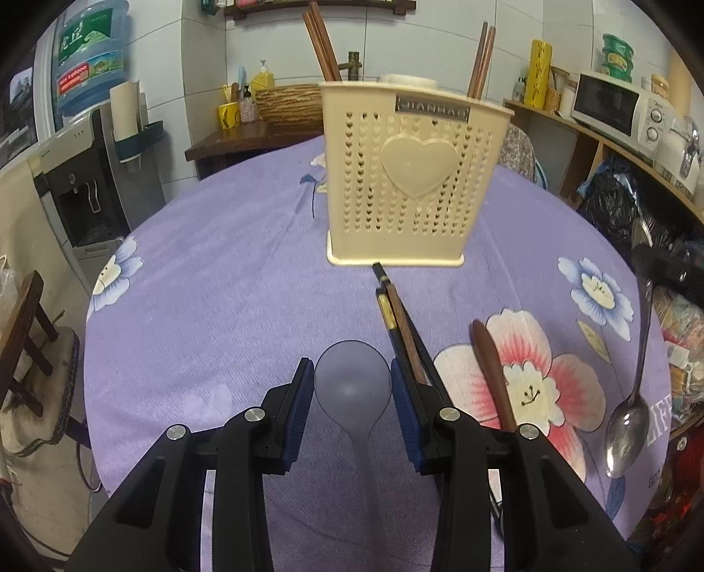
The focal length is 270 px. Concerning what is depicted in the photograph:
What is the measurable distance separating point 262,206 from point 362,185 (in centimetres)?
17.8

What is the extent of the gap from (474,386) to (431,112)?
18.5cm

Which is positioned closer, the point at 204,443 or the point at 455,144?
the point at 204,443

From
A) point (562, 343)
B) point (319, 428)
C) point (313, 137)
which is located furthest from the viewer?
point (313, 137)

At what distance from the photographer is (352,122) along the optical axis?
149mm

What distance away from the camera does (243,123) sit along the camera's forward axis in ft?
2.749

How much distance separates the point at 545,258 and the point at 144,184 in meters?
1.039

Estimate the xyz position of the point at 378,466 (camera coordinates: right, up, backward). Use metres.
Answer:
(0.014, -0.094, -0.127)

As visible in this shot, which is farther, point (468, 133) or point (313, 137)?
point (313, 137)

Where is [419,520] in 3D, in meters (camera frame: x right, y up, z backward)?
(0.035, -0.120, -0.103)

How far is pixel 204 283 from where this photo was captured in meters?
0.219

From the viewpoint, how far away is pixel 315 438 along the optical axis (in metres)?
0.137

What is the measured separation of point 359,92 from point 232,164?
75.7 centimetres

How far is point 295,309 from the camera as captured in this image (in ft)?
0.668

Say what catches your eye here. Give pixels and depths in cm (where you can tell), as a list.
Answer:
- water dispenser (84, 175)
- purple floral tablecloth (220, 285): 21.7 cm
- cream perforated utensil holder (395, 175): 17.9 cm
- metal spoon (627, 434)
- brown wooden spoon (493, 373): 15.9 cm
- translucent grey plastic spoon (353, 423)

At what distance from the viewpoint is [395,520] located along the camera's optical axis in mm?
104

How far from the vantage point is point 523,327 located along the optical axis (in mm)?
197

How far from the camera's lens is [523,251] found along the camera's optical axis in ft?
0.903
